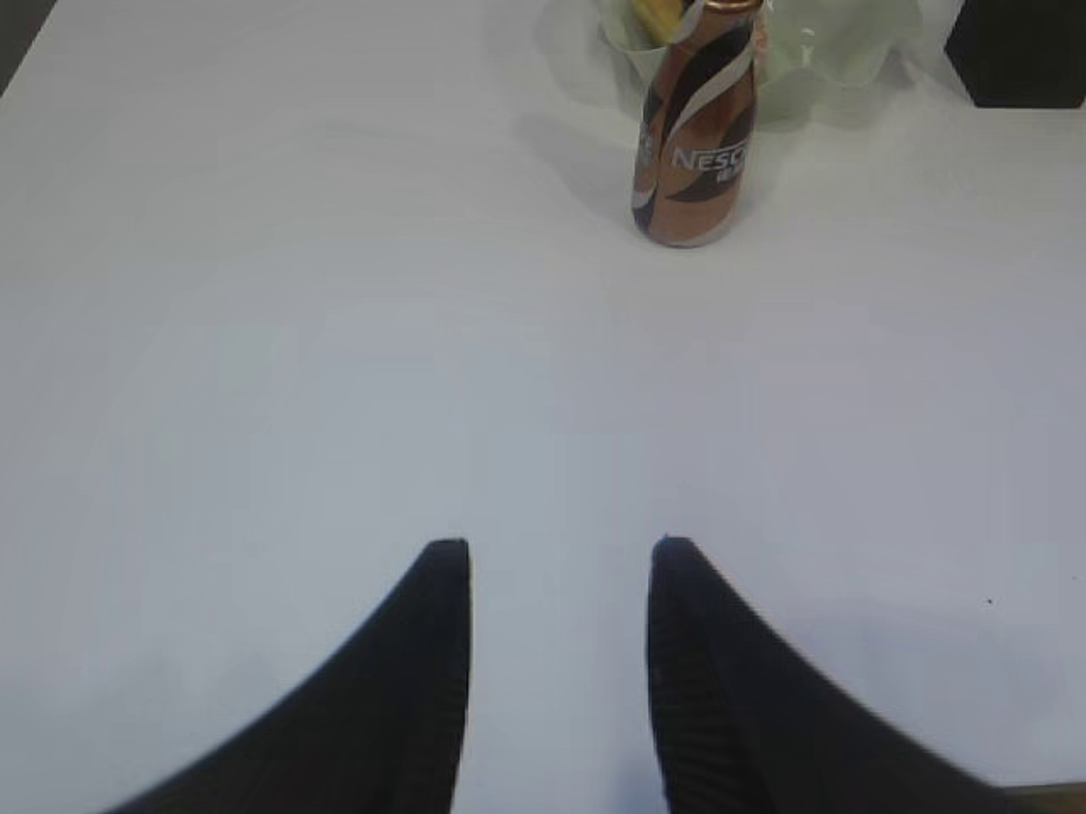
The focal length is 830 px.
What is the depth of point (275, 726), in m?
0.074
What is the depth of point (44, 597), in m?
0.349
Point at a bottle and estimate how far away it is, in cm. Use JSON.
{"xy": [699, 102], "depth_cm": 41.6}
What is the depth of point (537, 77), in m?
0.587
